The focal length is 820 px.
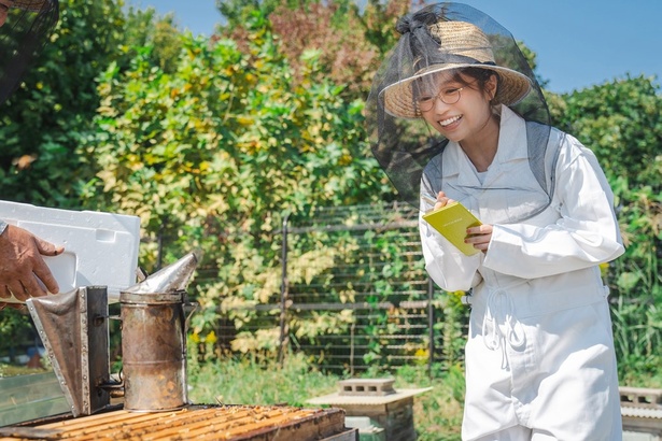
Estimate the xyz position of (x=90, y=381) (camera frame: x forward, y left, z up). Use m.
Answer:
(2.23, 0.65, -0.44)

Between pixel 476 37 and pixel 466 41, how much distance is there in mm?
38

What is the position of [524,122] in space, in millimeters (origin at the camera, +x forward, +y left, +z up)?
(2533, -596, 303)

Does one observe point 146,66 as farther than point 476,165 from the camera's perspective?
Yes

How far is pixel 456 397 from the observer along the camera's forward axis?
211 inches

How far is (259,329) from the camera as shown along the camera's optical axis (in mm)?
7227

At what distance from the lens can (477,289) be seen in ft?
8.39

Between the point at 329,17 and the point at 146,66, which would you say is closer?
the point at 146,66

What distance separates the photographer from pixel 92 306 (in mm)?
2293

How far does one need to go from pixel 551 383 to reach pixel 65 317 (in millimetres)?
1355

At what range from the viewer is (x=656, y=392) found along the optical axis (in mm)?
4289

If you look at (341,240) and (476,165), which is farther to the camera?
(341,240)

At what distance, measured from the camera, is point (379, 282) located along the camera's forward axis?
676 cm

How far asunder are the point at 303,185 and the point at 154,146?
1.68 metres

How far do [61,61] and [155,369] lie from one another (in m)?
7.09

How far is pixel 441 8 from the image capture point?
2.54 metres

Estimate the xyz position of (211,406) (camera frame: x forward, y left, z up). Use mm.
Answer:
(2270, 329, -512)

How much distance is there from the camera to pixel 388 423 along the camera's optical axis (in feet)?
14.4

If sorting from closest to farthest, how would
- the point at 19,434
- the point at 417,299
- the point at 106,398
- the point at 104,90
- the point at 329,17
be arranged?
the point at 19,434 < the point at 106,398 < the point at 417,299 < the point at 104,90 < the point at 329,17

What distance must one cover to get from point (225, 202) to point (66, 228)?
15.8 feet

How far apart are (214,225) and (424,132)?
16.0 feet

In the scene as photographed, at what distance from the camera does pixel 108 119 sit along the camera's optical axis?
8.05 metres

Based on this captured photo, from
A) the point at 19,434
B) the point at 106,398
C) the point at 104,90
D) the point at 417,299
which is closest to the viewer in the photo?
the point at 19,434
